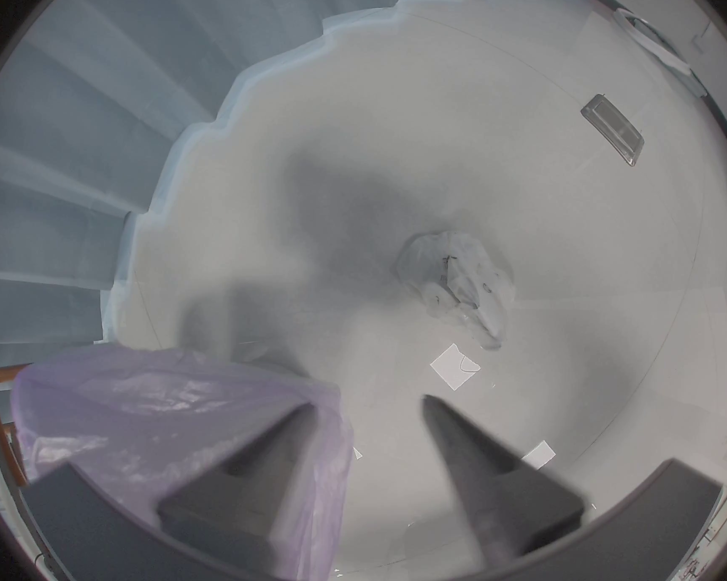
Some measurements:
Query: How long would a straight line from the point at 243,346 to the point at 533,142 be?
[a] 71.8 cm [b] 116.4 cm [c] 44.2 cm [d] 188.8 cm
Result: c
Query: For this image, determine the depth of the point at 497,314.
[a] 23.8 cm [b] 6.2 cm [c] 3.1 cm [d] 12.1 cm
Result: d
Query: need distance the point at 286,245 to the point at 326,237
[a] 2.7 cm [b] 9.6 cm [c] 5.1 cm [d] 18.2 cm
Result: c
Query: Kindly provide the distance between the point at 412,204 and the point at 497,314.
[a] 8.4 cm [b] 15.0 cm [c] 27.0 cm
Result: b
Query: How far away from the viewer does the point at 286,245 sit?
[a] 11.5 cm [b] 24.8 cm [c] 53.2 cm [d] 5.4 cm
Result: b
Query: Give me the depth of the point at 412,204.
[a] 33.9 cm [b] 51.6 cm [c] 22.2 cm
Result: c
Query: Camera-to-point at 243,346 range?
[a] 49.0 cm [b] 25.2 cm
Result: b
